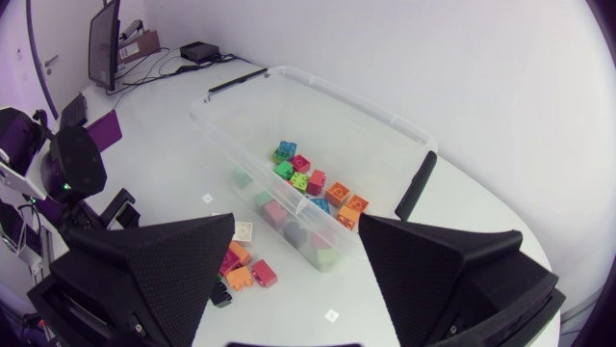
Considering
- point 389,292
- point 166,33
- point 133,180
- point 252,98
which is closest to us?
point 389,292

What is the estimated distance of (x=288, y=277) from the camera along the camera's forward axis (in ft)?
0.927

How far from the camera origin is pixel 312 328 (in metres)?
0.230

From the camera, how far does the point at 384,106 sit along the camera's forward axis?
553 mm

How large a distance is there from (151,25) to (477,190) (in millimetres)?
2713

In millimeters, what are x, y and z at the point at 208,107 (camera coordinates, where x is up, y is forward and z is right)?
(77, 283, -128)

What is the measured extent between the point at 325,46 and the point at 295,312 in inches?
25.08

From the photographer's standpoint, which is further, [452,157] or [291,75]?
[452,157]

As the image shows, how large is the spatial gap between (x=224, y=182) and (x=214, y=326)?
256mm

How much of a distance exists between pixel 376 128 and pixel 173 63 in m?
1.035

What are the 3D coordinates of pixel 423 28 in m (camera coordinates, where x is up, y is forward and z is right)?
(0.301, 0.366, 0.278)

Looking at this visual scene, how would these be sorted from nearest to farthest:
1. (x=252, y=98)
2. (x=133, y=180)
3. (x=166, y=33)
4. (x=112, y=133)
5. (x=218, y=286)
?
(x=218, y=286) < (x=252, y=98) < (x=133, y=180) < (x=112, y=133) < (x=166, y=33)

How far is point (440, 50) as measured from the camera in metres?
0.367

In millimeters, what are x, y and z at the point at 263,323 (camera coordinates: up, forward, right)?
(-213, 231, -48)

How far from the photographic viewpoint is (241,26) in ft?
2.484

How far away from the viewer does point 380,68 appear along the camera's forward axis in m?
0.501

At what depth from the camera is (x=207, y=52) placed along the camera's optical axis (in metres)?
0.829

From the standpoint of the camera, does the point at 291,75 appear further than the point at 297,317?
Yes

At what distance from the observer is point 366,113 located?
0.288 m

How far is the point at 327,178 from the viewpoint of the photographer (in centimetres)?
39.6

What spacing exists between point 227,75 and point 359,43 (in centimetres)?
48.4

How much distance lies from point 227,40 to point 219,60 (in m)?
0.131

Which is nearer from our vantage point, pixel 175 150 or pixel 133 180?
pixel 133 180
